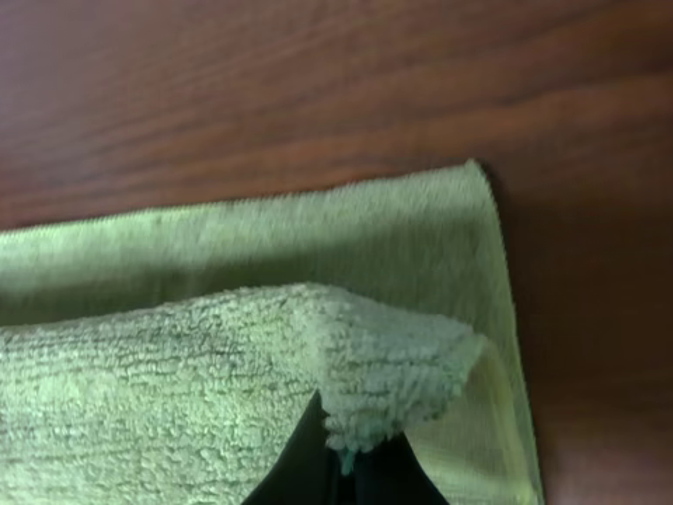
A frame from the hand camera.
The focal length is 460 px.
How far apart are the spot at pixel (52, 215) and the spot at pixel (435, 129) in real space, point to point (meters)? -> 0.214 m
How far apart are the spot at pixel (6, 147) and the spot at pixel (450, 126) in real space, point to point (meters)? -> 0.278 m
How far apart are the spot at pixel (397, 119) and the spot at pixel (647, 254) in real space, point to point (meters)? -> 0.100 m
Farther one, the spot at pixel (435, 129) or the spot at pixel (52, 215)? -> the spot at pixel (52, 215)
please estimate depth for the spot at pixel (450, 126)
Report lengths in meters. -> 0.172 m
farther from camera: the spot at pixel (647, 254) or the spot at pixel (254, 48)? -> the spot at pixel (254, 48)
0.6 m: is the spot at pixel (6, 147) farther than that from the camera? Answer yes or no. -> no
